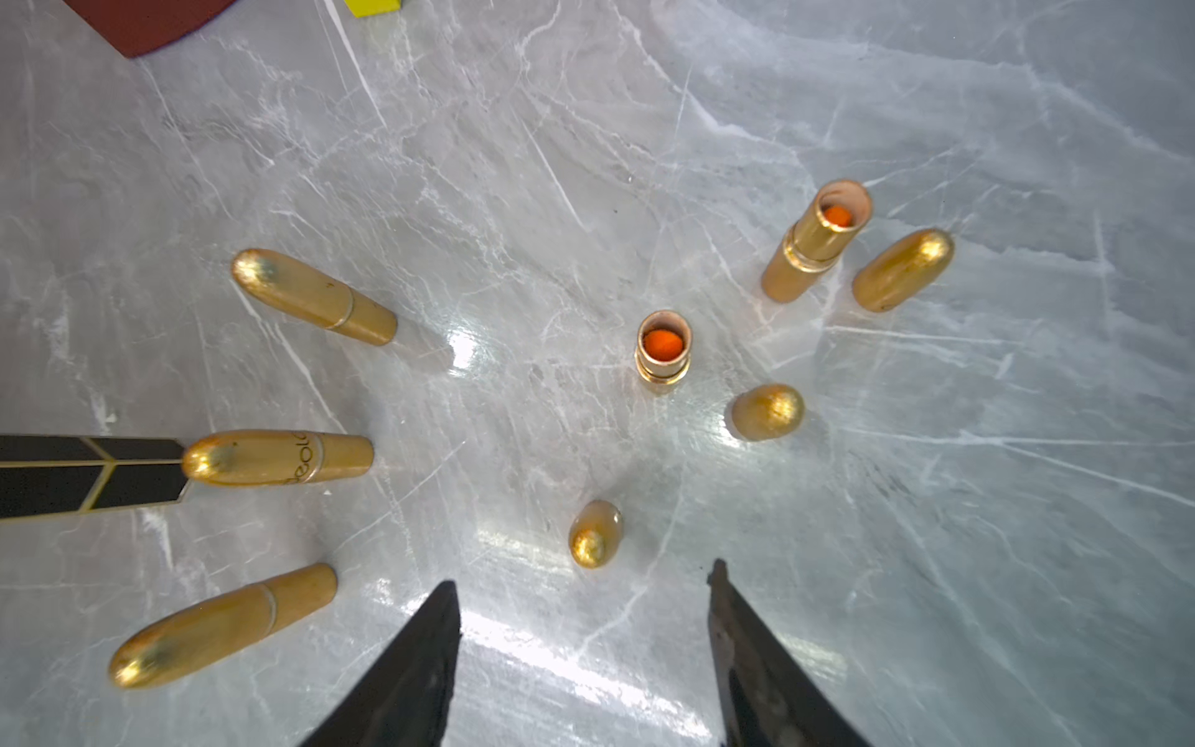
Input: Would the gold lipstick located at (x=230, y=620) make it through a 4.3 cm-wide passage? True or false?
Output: true
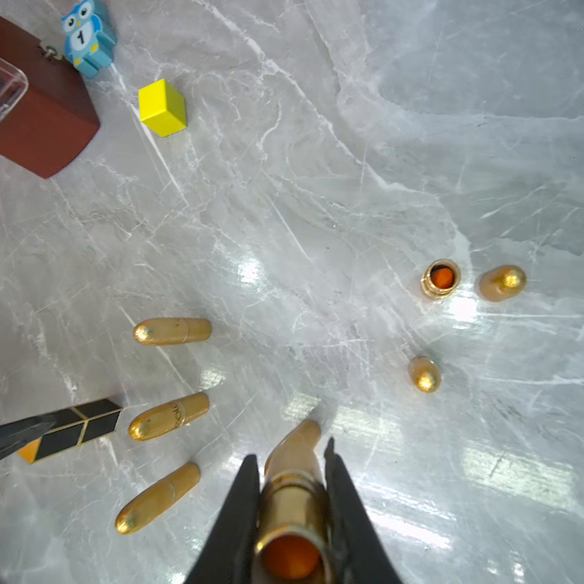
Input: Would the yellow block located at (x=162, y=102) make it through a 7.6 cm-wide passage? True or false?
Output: true
